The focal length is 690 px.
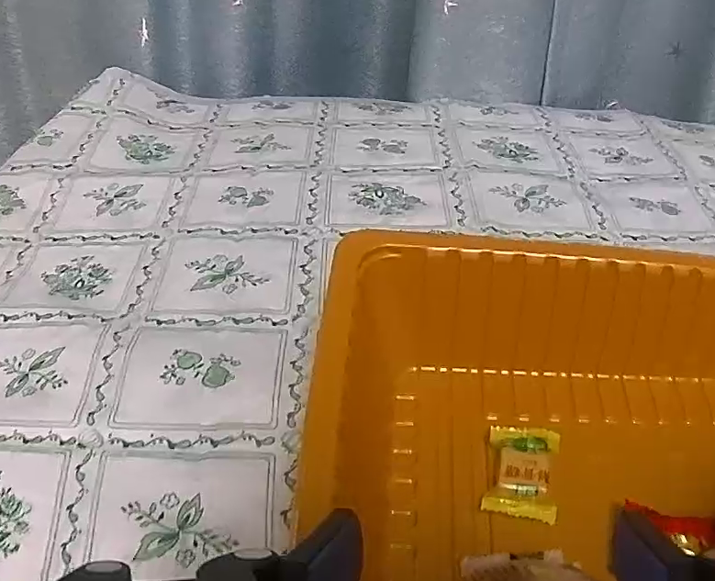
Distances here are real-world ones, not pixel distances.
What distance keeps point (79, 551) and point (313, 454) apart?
0.125 metres

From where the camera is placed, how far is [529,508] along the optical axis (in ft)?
0.892

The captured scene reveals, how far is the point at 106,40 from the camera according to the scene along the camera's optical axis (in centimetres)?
61.9

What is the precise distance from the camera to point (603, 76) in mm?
656

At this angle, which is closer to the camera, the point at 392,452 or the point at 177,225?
the point at 392,452

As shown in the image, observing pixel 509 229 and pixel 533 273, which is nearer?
pixel 533 273

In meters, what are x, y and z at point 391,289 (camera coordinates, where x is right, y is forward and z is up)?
(0.016, 0.321, 0.001)

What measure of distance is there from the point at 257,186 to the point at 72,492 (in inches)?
10.41

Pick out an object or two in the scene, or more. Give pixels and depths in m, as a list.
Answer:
- orange tray (362, 364): 0.282 m

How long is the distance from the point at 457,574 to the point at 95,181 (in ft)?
1.281

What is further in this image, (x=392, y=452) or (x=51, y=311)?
(x=51, y=311)

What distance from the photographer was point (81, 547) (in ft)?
0.871

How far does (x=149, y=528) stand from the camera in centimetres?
27.5

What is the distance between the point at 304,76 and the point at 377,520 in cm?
52.6

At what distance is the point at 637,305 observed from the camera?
0.314m

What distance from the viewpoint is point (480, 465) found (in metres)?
0.297

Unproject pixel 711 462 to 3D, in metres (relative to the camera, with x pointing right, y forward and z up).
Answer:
(0.169, 0.292, -0.082)

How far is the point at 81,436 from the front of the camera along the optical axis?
311 millimetres
